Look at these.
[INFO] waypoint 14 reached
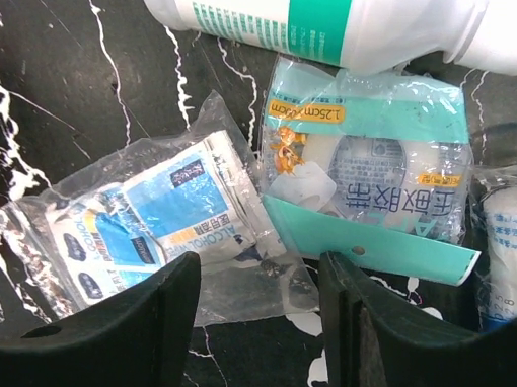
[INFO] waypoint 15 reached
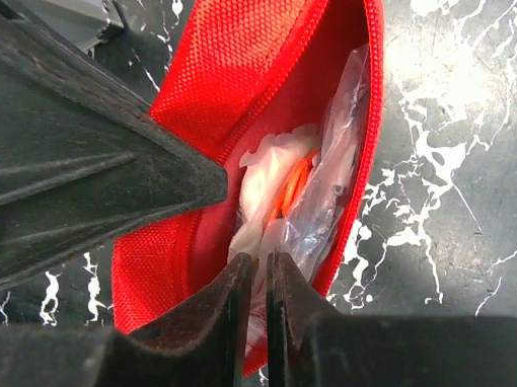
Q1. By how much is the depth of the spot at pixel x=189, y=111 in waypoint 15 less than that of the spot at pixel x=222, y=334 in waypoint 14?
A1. 4.9 centimetres

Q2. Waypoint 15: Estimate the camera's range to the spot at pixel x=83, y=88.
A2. 9.7 centimetres

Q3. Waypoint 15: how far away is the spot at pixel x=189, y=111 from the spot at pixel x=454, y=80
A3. 15.1 centimetres

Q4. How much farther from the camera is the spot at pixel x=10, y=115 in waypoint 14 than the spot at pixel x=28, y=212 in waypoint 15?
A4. 6.5 centimetres

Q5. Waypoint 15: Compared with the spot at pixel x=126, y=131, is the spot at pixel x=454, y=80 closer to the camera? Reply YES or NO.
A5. NO

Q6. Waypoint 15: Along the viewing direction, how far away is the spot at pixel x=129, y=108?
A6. 11.1 centimetres

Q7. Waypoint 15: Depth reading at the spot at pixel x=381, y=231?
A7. 23.4 centimetres

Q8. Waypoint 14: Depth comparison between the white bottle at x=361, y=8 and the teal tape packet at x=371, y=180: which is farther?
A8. the teal tape packet

